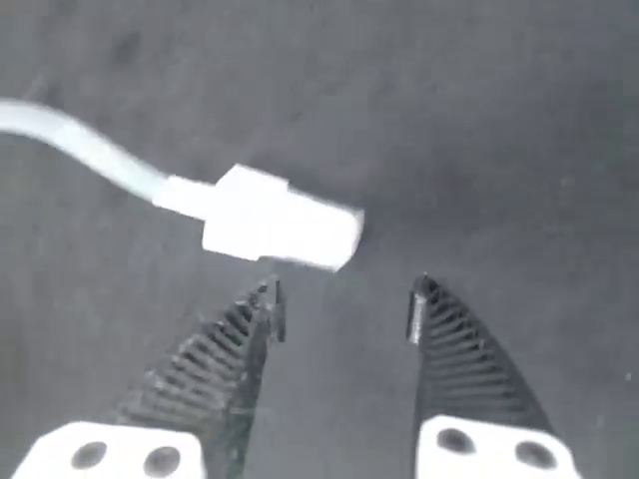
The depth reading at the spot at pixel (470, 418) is 3.3 inches.
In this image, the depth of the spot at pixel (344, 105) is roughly 5.4 inches.
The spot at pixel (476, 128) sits 5.4 inches from the camera.
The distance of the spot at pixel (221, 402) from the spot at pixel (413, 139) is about 3.7 inches.
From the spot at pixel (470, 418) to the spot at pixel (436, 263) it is 3.0 inches.
